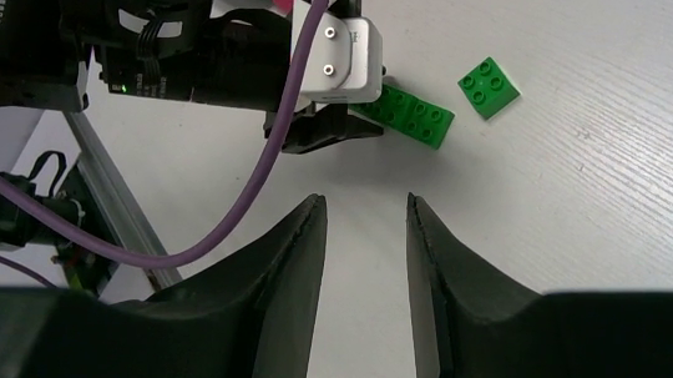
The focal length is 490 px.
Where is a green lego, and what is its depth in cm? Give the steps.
Location: (487, 87)
Edges: (472, 69), (503, 107)
Size in the image = √((503 − 472)² + (107 − 69)²) = 49 px
Real size ≈ 3.6 cm
Depth = focal length × real size / size in the image = 490 × 3.6 / 49 = 36.0 cm
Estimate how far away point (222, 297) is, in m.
0.074
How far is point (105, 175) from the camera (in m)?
0.674
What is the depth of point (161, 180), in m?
0.596
